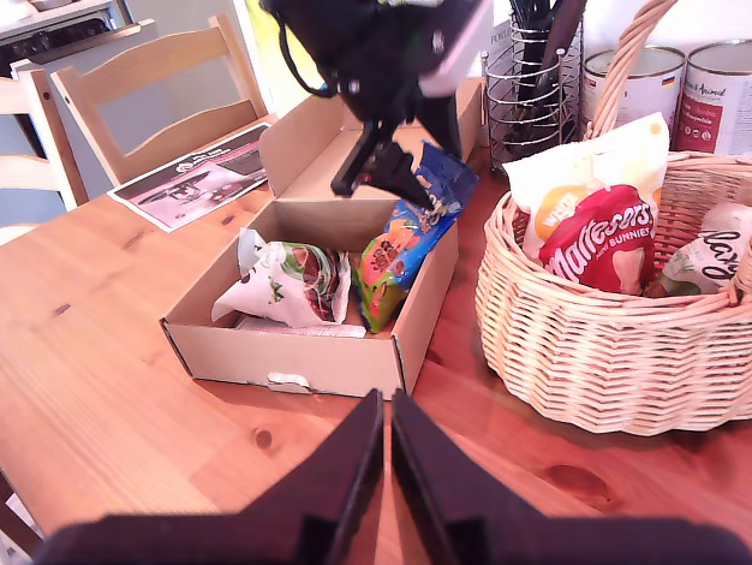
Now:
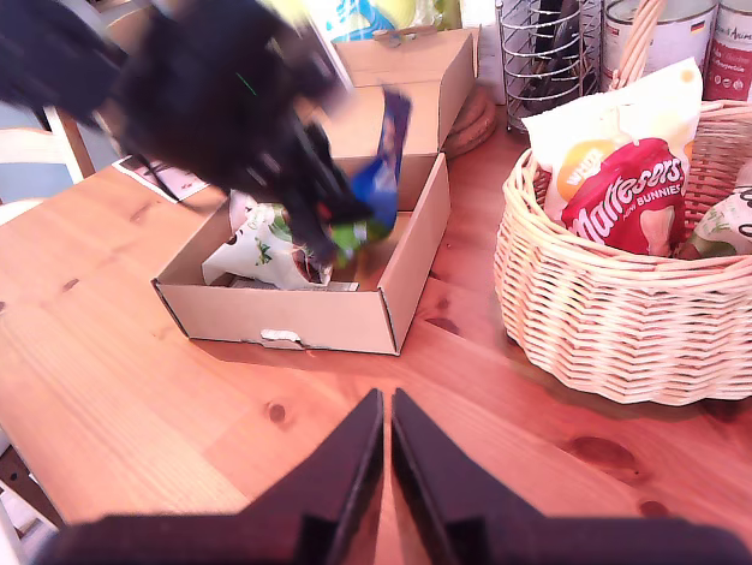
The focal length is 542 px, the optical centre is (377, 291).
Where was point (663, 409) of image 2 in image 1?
[634, 439]
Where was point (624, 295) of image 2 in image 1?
[594, 329]
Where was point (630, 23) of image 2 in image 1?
[605, 76]
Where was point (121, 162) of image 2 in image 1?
[116, 191]
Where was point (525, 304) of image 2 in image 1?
[504, 336]
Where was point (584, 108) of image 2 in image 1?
[560, 156]
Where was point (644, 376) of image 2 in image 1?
[615, 407]
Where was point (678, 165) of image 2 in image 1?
[647, 209]
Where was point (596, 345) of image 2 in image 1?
[570, 376]
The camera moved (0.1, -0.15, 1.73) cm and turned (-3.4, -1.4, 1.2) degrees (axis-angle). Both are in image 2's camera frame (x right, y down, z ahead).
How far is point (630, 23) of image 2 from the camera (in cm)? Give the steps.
In image 1: (605, 76)
Lens distortion: small
Corrected for the turn = (605, 76) rotated by (3.4, 1.4, -1.2) degrees = (622, 30)
Shift in x = 622 - 630 = -8 px, too small to triangulate
Depth by eye ≈ 52.8 cm
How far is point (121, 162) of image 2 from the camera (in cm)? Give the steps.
In image 1: (116, 191)
Lens distortion: small
Corrected for the turn = (116, 191) rotated by (3.4, 1.4, -1.2) degrees = (127, 164)
Shift in x = 127 - 121 = 6 px, too small to triangulate
Depth by eye ≈ 80.9 cm
